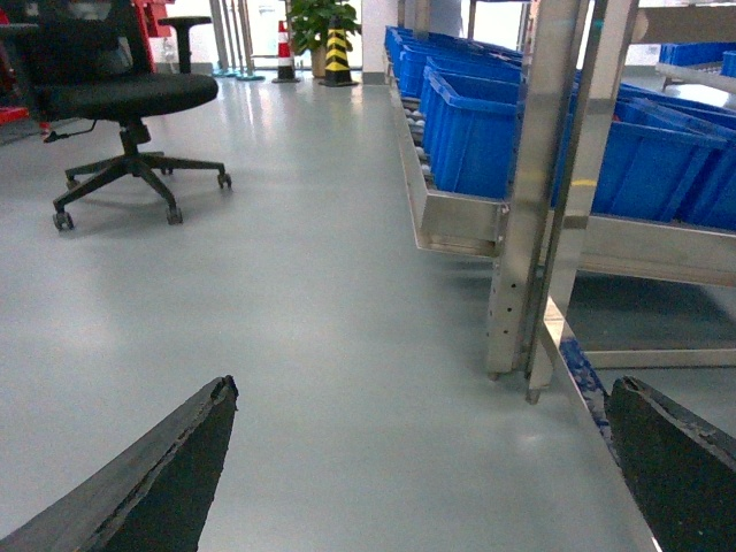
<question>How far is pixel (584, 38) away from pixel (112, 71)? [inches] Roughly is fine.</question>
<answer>68</answer>
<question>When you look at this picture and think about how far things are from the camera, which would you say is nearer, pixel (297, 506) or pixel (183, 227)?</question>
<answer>pixel (297, 506)</answer>
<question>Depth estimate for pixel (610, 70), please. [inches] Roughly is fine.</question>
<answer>22</answer>
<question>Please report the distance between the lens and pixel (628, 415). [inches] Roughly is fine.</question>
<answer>4</answer>
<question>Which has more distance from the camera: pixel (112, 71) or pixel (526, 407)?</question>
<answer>pixel (112, 71)</answer>
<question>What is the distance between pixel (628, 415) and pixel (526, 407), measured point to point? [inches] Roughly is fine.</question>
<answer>33</answer>
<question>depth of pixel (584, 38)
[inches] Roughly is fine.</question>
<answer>24</answer>
